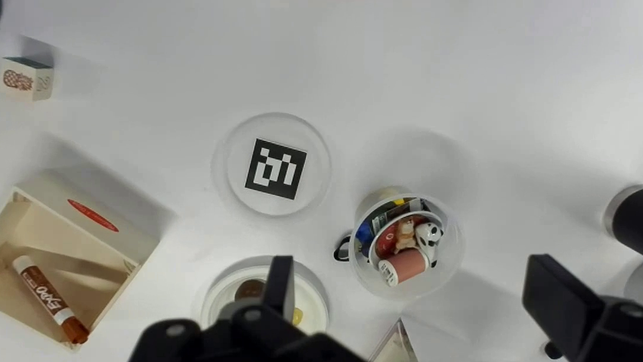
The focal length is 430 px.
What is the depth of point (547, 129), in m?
0.47
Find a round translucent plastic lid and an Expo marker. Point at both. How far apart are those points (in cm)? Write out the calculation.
Round translucent plastic lid: at (275, 166), depth ~ 46.8 cm
Expo marker: at (49, 296), depth ~ 45.0 cm
Gap across the image ~ 26.9 cm
Depth gap = 46.8 - 45.0 = 1.8 cm
Distance = sqrt(gap across the image**2 + depth gap**2) = sqrt(26.9**2 + 1.8**2) = 27.0 cm
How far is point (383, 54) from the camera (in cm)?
43.6
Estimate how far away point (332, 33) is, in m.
0.43
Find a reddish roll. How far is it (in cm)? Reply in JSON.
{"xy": [408, 266], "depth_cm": 43.3}
